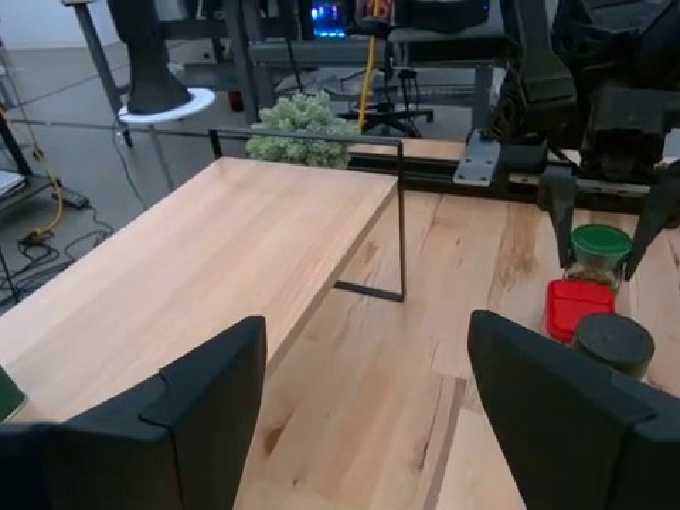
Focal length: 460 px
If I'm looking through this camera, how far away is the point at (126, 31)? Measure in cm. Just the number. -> 170.8
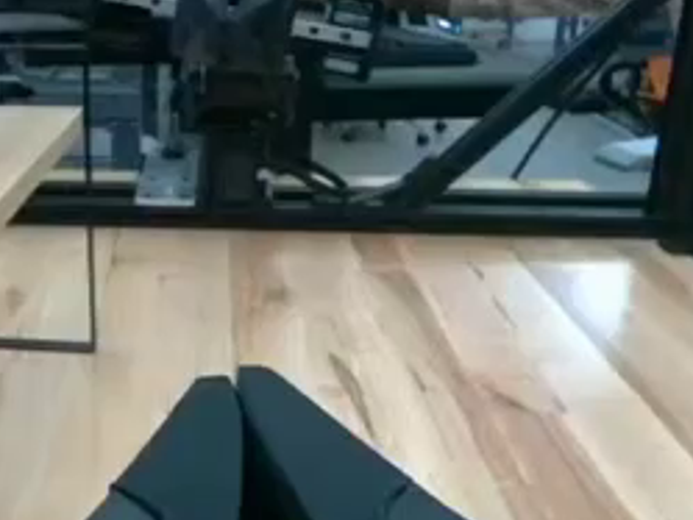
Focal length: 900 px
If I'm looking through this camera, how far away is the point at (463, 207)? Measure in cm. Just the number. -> 78.7
